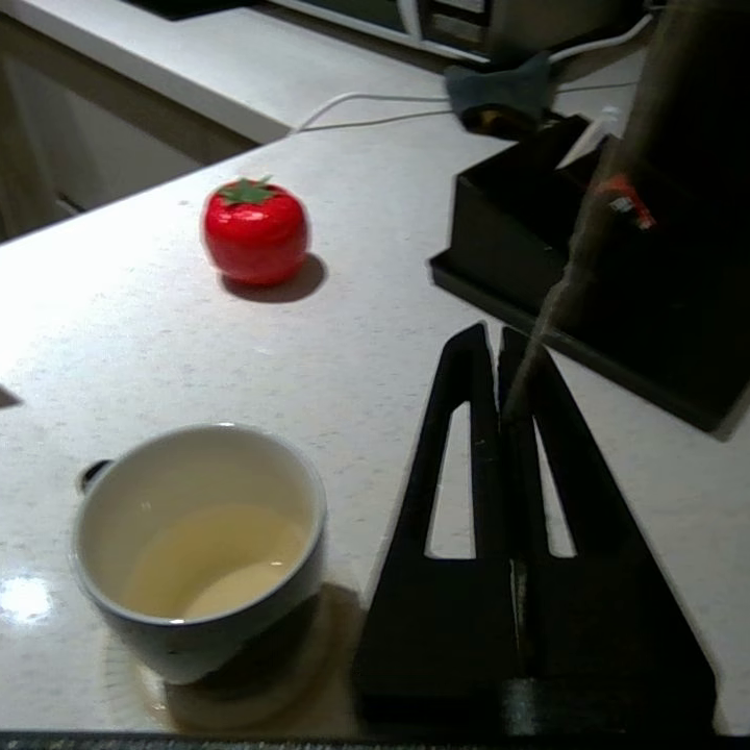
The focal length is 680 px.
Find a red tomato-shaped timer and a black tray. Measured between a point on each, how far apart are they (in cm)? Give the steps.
Red tomato-shaped timer: pixel (256, 229), depth ≈ 46.8 cm
Black tray: pixel (706, 334), depth ≈ 48.8 cm
Offset across the image ≈ 32.8 cm
Depth offset = 48.8 - 46.8 = 2.0 cm
Distance = √(offset across the image² + depth offset²) = √(32.8² + 2.0²) = 32.9 cm
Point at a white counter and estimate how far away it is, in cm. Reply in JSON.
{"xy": [113, 344], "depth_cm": 45.4}
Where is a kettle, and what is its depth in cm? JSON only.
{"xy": [738, 94], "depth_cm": 50.7}
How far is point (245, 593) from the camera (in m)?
0.31
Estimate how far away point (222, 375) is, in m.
0.44
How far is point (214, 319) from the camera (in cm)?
47.9
